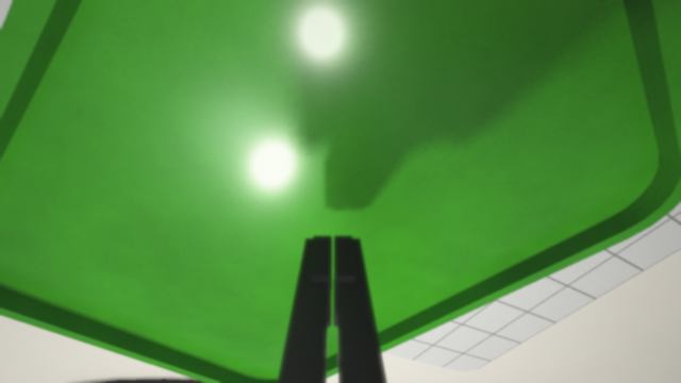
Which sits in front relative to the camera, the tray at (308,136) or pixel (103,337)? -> tray at (308,136)
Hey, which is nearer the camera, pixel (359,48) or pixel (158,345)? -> pixel (359,48)
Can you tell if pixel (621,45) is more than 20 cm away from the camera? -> No.
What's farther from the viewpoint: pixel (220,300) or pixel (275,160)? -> pixel (220,300)
